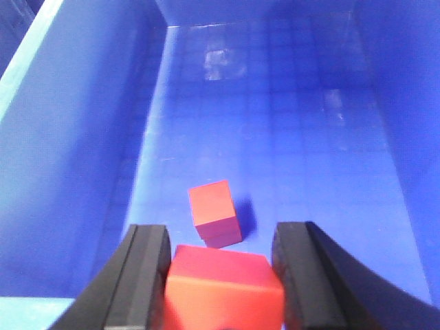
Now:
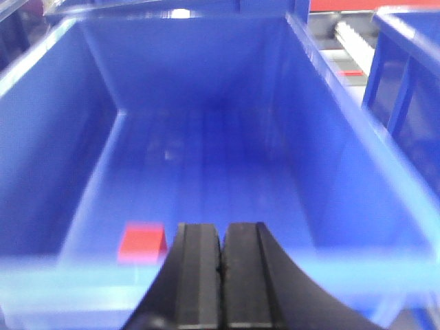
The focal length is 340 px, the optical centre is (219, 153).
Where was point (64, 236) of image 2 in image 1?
[132, 182]
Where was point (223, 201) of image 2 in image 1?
[295, 142]
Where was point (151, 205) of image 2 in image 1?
[216, 147]
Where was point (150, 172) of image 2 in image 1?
[211, 105]
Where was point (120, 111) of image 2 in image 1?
[170, 24]
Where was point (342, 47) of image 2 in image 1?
out of view
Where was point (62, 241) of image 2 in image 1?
[132, 188]
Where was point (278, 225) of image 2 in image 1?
[362, 173]
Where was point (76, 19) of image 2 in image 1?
out of view
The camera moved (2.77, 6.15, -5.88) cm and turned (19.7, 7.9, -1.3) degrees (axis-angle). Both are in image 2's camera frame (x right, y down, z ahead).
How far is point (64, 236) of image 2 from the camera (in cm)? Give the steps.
In image 1: (132, 182)
Lens distortion: small
With the camera's turn undone = (132, 182) rotated by (-19.7, -7.9, 1.3) degrees = (66, 311)
Shift in y = 311 - 236 = 75 px
Pixels from centre = 311 - 153 = 158 px
Depth = (focal length * move down - pixels from centre * move ahead) / shift = (340 * 6.15 - 158 * (-5.88)) / 75 = (2091 - (-929.04)) / 75 = 3020.04 / 75 = 40.3 cm
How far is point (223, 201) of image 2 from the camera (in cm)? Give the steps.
In image 1: (295, 142)
Lens distortion: small
With the camera's turn undone = (295, 142) rotated by (-19.7, -7.9, 1.3) degrees = (248, 263)
Shift in y = 263 - 201 = 62 px
Pixels from centre = 263 - 153 = 110 px
Depth = (focal length * move down - pixels from centre * move ahead) / shift = (340 * 6.15 - 110 * (-5.88)) / 62 = (2091 - (-646.8)) / 62 = 2737.8 / 62 = 44.2 cm
